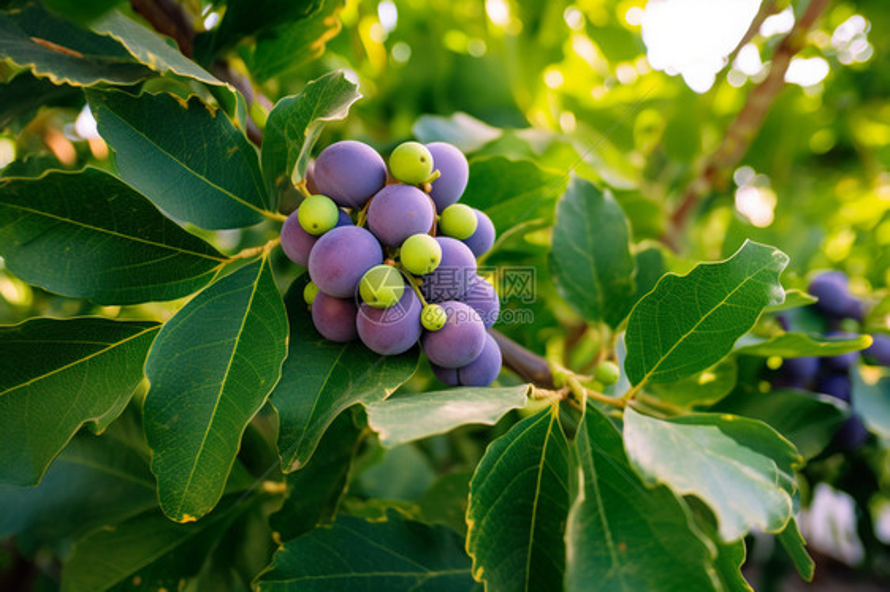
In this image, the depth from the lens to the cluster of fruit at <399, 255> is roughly 0.212 metres.
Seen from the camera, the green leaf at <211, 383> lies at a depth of 0.202 metres.
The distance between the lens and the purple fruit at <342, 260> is 0.198 metres.
